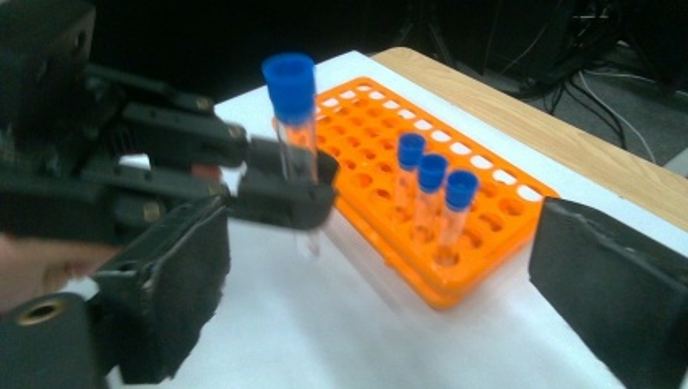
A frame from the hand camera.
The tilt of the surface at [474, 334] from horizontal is 0°.
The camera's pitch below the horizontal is 47°.
